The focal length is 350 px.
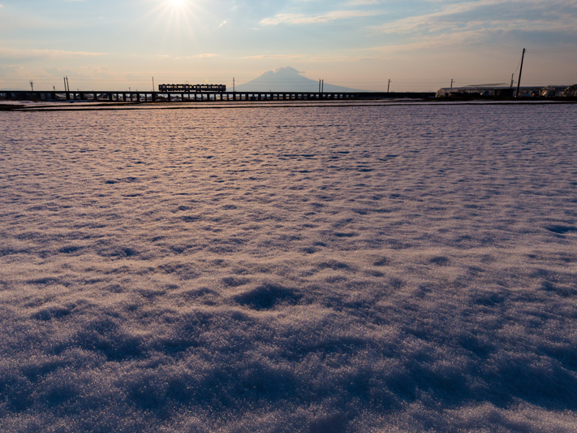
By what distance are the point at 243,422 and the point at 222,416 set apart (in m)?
0.11

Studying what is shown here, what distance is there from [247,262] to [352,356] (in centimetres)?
143

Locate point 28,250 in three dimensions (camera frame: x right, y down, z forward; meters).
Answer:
(-2.80, 0.37, 3.45)

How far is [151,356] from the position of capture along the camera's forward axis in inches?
85.9

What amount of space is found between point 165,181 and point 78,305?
13.6 ft

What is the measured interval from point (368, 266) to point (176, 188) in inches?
153

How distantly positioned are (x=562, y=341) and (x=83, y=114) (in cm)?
2653

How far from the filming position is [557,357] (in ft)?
8.08

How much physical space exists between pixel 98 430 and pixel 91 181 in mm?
5619

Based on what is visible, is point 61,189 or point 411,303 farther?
point 61,189

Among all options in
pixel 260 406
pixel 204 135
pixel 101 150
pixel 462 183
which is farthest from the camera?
pixel 204 135

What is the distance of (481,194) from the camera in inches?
235

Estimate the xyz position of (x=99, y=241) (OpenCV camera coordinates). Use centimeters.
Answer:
(-217, 29, 376)

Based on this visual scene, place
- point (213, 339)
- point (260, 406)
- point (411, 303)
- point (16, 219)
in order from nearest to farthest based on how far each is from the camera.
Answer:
point (260, 406)
point (213, 339)
point (411, 303)
point (16, 219)

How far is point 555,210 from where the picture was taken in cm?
531

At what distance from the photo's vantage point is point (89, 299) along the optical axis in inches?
106

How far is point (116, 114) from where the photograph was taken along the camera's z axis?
79.6ft

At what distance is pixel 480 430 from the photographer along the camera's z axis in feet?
6.27

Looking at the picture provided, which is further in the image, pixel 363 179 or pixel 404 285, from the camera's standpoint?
pixel 363 179

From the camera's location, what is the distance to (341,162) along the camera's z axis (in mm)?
8361

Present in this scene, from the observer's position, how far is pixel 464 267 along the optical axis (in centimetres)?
354

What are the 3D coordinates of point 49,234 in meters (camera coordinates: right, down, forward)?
(-2.88, 0.22, 3.86)

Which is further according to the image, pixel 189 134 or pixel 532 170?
pixel 189 134
